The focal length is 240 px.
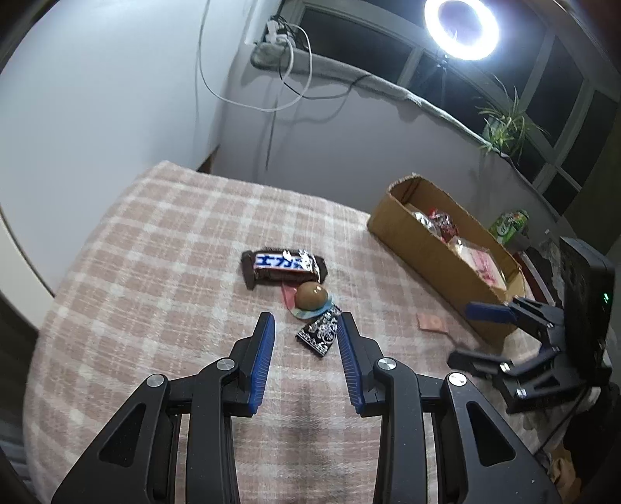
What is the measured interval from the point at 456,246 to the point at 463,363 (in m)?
0.20

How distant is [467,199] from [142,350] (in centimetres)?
97.7

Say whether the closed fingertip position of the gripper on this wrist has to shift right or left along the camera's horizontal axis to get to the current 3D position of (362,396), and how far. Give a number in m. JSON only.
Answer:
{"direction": "right", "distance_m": 0.019}

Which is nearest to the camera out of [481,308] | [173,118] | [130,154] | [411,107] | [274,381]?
[274,381]

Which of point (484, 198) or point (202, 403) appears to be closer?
point (202, 403)

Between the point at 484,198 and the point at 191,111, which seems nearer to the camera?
the point at 191,111

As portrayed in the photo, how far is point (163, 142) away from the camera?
30.1 centimetres

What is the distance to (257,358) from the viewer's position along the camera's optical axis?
0.272 ft

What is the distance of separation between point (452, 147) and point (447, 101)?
6.31 inches

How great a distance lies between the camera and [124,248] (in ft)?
0.60

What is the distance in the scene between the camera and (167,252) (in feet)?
0.65

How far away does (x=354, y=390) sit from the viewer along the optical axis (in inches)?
2.88

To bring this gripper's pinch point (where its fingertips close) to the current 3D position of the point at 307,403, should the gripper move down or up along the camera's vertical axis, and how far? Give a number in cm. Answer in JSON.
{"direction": "down", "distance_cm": 7.0}

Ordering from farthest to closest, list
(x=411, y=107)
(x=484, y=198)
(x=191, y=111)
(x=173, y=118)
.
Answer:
(x=484, y=198) → (x=411, y=107) → (x=191, y=111) → (x=173, y=118)

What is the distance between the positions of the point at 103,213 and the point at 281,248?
21.7cm

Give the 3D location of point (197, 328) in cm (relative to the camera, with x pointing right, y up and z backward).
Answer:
(-8.3, -5.4, -16.3)

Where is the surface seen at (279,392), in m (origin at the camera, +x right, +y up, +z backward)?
(-0.019, -0.096, -0.150)

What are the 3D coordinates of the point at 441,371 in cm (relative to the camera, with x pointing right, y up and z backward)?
(14.0, -11.8, -19.8)

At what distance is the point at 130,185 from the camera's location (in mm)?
235

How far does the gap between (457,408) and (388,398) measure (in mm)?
23

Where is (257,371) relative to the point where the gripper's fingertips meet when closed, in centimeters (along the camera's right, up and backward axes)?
(-1.7, -0.6, 5.3)

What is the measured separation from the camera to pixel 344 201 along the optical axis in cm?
76.9

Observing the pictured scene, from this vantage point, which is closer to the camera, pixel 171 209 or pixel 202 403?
pixel 202 403

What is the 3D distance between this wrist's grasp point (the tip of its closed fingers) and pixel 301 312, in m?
0.07

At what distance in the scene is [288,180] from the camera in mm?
722

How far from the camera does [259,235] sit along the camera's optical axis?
24.6 cm

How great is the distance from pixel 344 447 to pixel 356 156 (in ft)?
2.27
